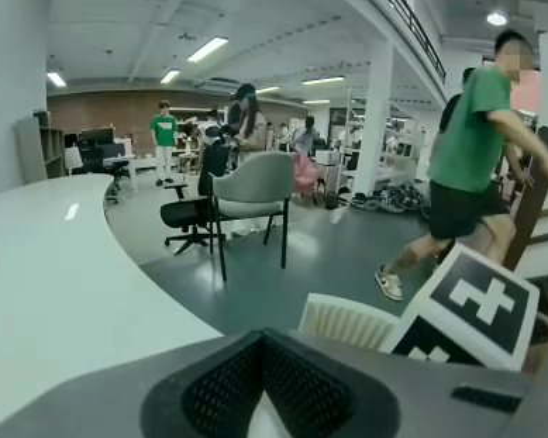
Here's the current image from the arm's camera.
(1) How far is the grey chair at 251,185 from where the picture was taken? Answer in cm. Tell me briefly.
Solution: From where the picture was taken, the grey chair at 251,185 is about 106.3 cm away.
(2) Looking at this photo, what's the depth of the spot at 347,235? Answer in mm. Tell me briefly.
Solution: Seen from the camera, the spot at 347,235 lies at a depth of 2095 mm.
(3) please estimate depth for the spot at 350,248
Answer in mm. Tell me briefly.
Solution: Seen from the camera, the spot at 350,248 lies at a depth of 1851 mm.
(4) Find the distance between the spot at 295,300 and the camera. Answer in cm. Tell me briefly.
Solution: The range from the camera to the spot at 295,300 is 119.8 cm.
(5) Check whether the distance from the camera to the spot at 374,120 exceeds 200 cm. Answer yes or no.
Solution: Yes
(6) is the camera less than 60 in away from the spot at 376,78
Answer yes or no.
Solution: No
